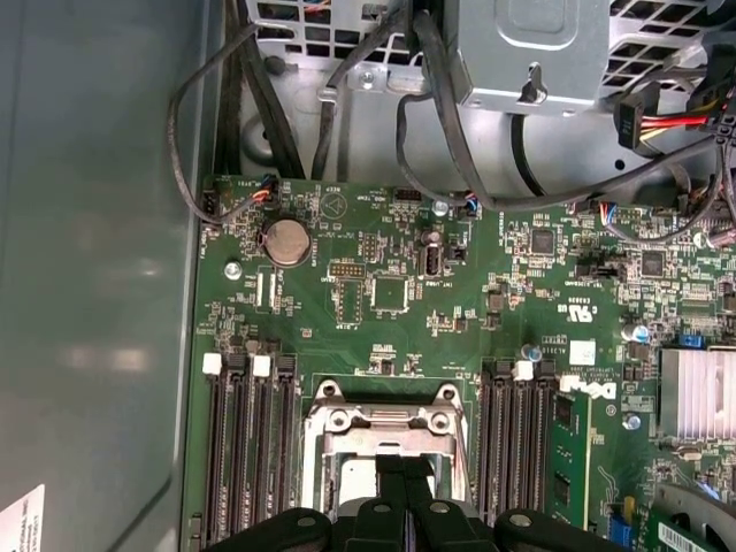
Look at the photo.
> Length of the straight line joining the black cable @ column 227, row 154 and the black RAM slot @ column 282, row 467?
around 15.1 centimetres
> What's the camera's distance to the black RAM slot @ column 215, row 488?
around 20.1 centimetres
